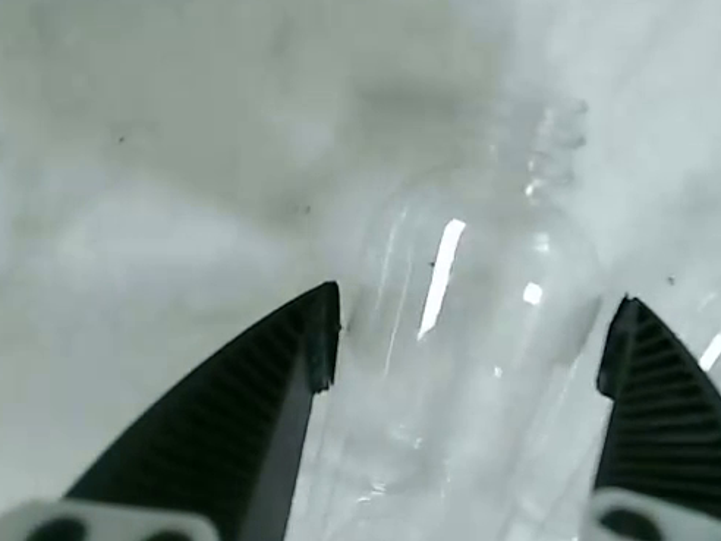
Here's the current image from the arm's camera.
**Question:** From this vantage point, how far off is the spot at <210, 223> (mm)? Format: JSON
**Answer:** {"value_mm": 136}

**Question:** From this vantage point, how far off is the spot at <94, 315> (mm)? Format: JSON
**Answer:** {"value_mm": 144}

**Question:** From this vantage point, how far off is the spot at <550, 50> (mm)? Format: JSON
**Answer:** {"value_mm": 124}

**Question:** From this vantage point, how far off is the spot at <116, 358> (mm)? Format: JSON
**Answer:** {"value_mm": 148}

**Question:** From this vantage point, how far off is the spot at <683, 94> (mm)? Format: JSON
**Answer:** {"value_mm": 128}

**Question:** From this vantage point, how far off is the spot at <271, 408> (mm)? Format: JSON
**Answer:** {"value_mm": 103}

